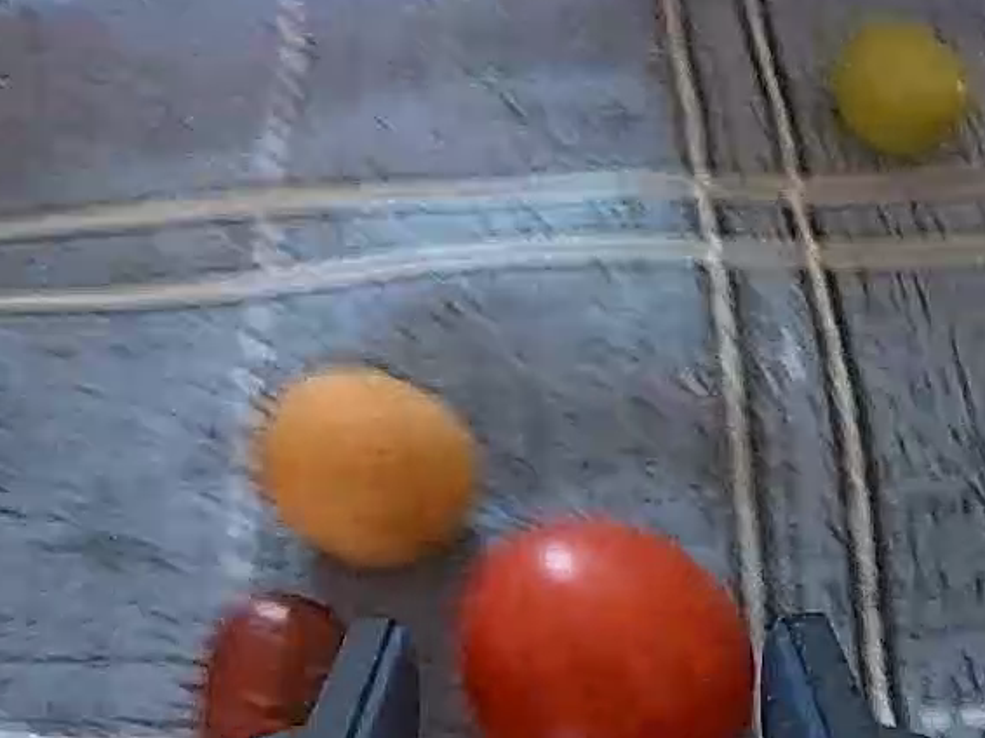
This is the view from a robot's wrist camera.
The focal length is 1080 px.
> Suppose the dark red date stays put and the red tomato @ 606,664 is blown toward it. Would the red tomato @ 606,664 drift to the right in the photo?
no
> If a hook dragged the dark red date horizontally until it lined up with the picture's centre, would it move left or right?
right
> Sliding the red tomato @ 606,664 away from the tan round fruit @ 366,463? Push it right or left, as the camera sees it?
right
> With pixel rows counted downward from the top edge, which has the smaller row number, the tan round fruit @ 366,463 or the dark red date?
the tan round fruit
